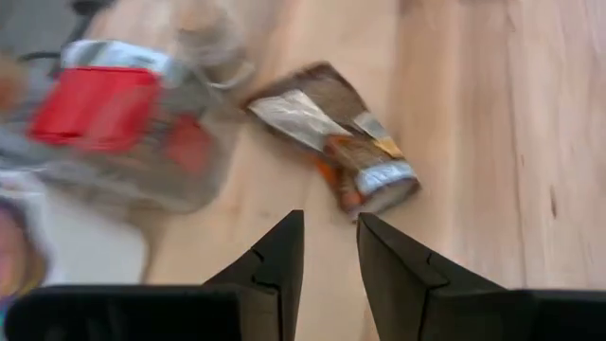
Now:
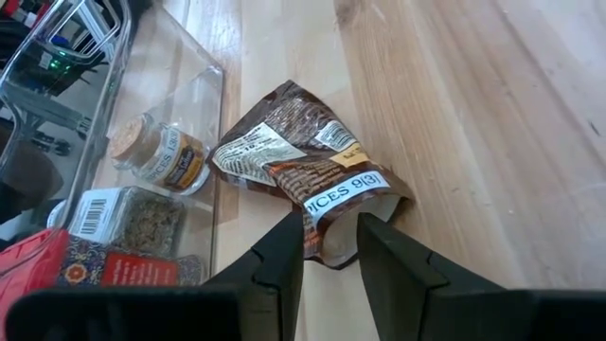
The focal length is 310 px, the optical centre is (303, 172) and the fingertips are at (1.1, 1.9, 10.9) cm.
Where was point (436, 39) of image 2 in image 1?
[462, 63]
